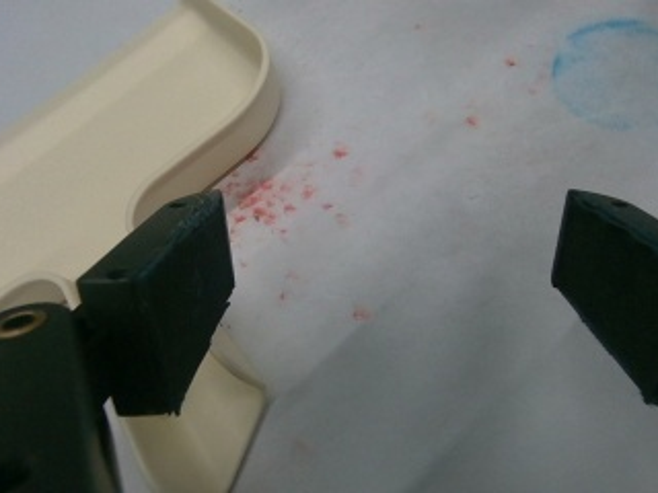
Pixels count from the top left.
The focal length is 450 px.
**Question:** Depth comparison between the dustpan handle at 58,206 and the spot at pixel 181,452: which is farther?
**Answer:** dustpan handle at 58,206

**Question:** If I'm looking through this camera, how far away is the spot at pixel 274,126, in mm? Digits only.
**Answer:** 168

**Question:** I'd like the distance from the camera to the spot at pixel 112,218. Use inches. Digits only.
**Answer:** 6.6

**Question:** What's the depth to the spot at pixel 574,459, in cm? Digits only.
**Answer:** 9.7

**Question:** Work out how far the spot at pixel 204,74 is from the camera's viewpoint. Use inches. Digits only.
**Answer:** 7.5

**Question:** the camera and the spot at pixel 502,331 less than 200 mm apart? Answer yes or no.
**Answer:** yes

